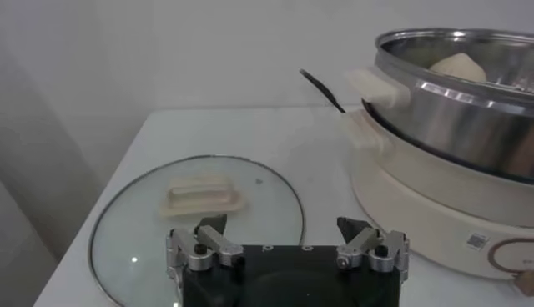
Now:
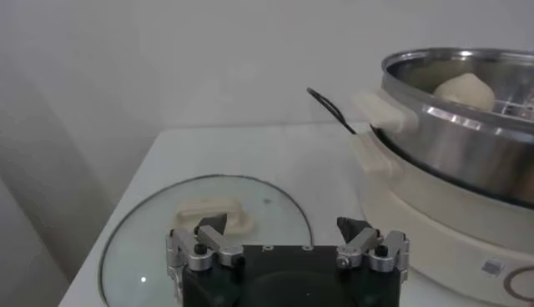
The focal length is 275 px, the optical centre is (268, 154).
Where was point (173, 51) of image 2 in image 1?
[162, 29]
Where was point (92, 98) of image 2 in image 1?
[78, 78]
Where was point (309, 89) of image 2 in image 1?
[301, 70]
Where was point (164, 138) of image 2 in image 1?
[154, 120]
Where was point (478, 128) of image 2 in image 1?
[470, 101]
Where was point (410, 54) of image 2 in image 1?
[403, 33]
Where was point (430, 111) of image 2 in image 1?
[423, 86]
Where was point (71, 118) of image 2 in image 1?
[56, 98]
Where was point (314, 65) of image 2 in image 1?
[306, 46]
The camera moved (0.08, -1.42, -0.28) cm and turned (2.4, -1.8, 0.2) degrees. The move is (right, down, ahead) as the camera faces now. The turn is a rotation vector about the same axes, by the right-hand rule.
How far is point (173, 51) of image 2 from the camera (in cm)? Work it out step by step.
Same point in image 1: (162, 29)
Lens distortion: small
Corrected for the turn = (162, 29) rotated by (-2.4, 1.8, -0.2) degrees = (173, 44)
Parallax in y = 44 - 51 = -7 px, too small to triangulate
Depth ≈ 57.2 cm
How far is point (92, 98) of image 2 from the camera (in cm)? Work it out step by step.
Same point in image 1: (78, 78)
Lens distortion: small
Corrected for the turn = (78, 78) rotated by (-2.4, 1.8, -0.2) degrees = (92, 92)
Parallax in y = 92 - 98 = -6 px, too small to triangulate
Depth ≈ 60.8 cm
